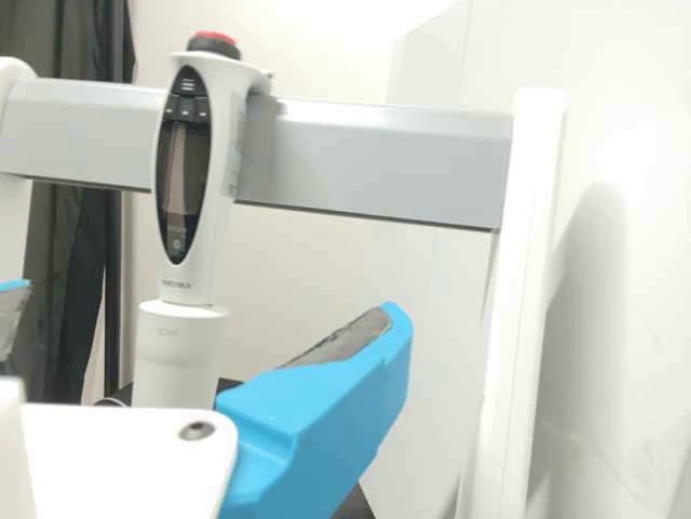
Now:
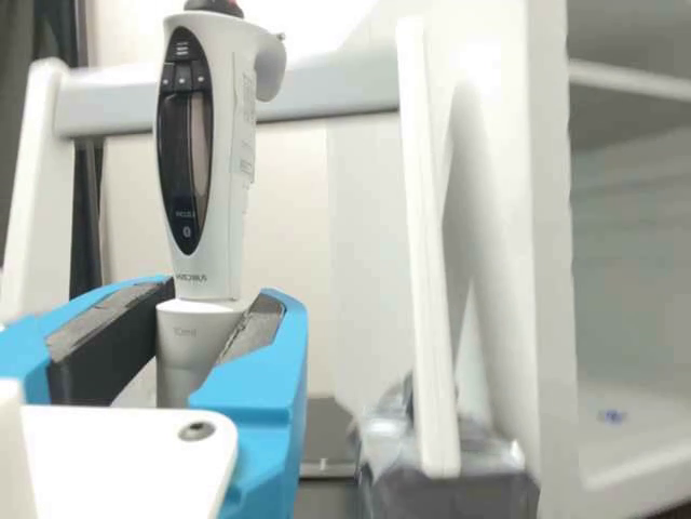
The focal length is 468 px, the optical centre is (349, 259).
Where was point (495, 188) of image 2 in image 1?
[622, 384]
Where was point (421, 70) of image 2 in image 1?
[546, 186]
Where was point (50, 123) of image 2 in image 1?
out of view
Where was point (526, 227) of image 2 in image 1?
[664, 479]
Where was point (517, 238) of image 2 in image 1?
[644, 482]
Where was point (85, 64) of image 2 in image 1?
out of view
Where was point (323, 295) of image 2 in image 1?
[351, 273]
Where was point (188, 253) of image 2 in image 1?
moved
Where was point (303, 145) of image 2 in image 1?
[355, 101]
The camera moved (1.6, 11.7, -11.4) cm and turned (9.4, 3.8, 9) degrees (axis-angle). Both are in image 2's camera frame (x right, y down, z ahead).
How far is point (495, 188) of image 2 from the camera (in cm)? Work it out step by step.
Match in image 1: (622, 384)
Lens distortion: small
Corrected for the turn = (622, 384) rotated by (-9.4, -3.8, -9) degrees = (617, 420)
Disparity in y = 420 − 188 = 232 px
Pixels from centre = 420 − 259 = 161 px
Depth = (focal length × move down − pixels from centre × move ahead) / disparity = (468 × 11.7 − 161 × (-11.4)) / 232 = (5475.6 − (-1835.4)) / 232 = 7311 / 232 = 31.5 cm
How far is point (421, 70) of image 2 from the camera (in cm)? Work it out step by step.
Match in image 1: (546, 186)
Lens distortion: small
Corrected for the turn = (546, 186) rotated by (-9.4, -3.8, -9) degrees = (500, 238)
Disparity in y = 238 − 70 = 168 px
Pixels from centre = 238 − 259 = -21 px
Depth = (focal length × move down − pixels from centre × move ahead) / disparity = (468 × 11.7 − (-21) × (-11.4)) / 168 = (5475.6 − 239.4) / 168 = 5236.2 / 168 = 31.2 cm
